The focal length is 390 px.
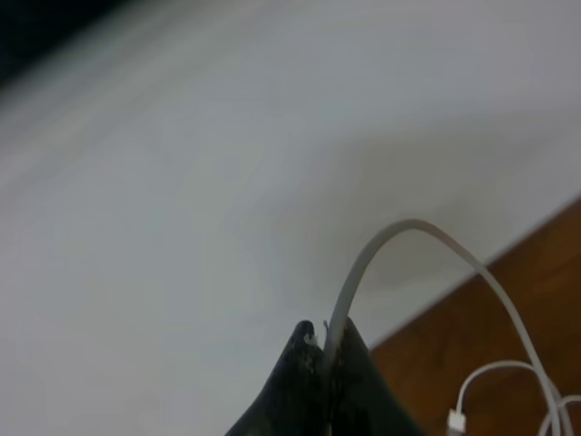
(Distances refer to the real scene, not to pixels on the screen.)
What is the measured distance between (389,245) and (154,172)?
21.7 centimetres

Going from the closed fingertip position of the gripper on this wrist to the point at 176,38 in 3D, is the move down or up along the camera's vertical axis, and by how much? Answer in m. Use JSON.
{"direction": "up", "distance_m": 0.129}

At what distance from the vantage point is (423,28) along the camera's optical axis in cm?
25.5

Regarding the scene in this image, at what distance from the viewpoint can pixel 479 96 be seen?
30.7cm

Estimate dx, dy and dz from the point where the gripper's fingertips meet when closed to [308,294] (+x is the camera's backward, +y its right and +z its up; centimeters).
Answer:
(-26.4, 1.1, -3.6)

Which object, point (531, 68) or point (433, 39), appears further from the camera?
point (531, 68)

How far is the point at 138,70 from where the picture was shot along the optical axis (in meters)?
0.210

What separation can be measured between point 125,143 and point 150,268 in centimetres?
9.2

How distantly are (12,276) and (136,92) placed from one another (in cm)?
13.5

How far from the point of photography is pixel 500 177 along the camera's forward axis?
37.5 centimetres

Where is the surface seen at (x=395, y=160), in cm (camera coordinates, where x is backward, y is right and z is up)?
(-31.0, 8.4, 4.6)

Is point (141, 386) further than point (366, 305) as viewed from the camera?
No

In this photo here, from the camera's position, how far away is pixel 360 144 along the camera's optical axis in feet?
0.947

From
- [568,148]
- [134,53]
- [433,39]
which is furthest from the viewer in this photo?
[568,148]

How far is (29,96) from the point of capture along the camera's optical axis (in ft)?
0.679

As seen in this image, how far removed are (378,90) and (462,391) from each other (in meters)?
0.283

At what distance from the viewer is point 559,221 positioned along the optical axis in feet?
1.361

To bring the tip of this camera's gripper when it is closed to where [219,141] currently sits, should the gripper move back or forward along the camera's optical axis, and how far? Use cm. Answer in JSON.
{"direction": "forward", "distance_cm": 15.2}

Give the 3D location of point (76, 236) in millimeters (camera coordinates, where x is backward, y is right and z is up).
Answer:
(-246, -129, -11)

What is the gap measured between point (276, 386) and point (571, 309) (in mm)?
401

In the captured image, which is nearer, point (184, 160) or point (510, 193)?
point (184, 160)

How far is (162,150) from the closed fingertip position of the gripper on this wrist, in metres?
0.179

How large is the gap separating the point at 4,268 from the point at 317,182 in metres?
0.203

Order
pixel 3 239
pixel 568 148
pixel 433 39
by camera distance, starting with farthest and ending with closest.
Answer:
pixel 568 148 > pixel 433 39 > pixel 3 239

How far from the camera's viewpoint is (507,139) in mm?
348

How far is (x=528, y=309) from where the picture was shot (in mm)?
375

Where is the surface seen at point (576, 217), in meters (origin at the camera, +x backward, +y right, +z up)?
(-0.409, 0.315, 0.001)
